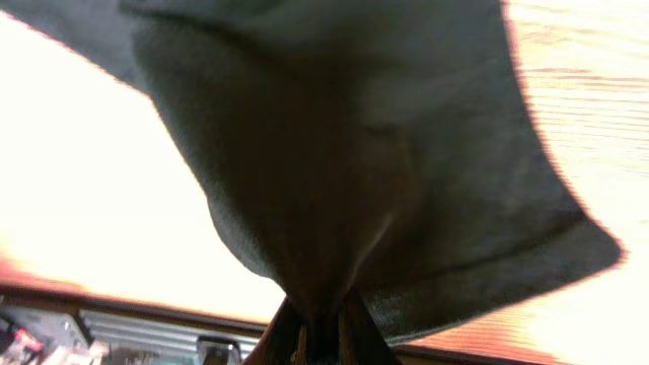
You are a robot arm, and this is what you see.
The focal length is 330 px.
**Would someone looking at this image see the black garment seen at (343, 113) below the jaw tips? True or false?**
False

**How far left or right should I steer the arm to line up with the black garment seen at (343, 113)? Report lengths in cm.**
Right by 1.2 centimeters

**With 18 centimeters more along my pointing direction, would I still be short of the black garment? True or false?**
False

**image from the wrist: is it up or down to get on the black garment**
Up

